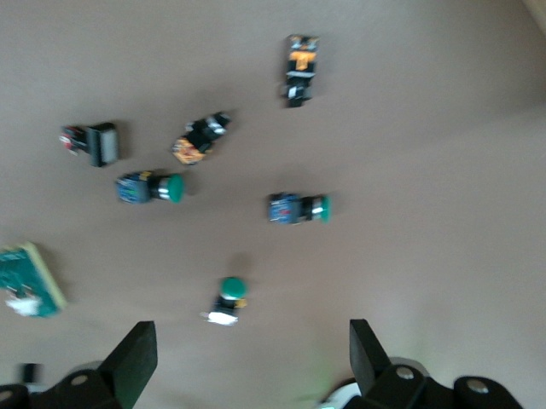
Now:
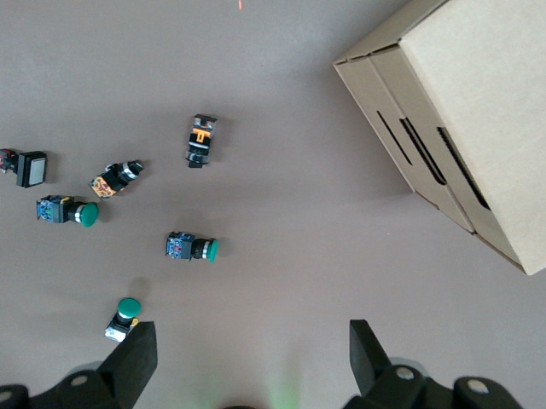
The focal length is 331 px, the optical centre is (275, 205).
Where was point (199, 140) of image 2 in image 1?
[299, 67]
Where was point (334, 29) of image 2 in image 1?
out of view
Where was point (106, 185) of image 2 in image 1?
[192, 148]
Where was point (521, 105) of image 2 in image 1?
out of view
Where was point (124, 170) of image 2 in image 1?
[210, 126]
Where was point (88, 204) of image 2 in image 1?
[172, 176]
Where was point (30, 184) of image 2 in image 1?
[105, 162]
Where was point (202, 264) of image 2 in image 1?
[313, 227]
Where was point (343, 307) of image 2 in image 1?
[483, 254]
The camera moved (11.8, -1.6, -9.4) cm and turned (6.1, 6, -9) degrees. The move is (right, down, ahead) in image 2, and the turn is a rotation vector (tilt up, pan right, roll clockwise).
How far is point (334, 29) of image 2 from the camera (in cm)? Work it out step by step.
In image 1: out of view, so can't triangulate
Depth ≈ 44.9 cm
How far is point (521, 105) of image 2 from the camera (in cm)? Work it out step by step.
In image 1: out of view, so can't triangulate
Depth ≈ 24.5 cm
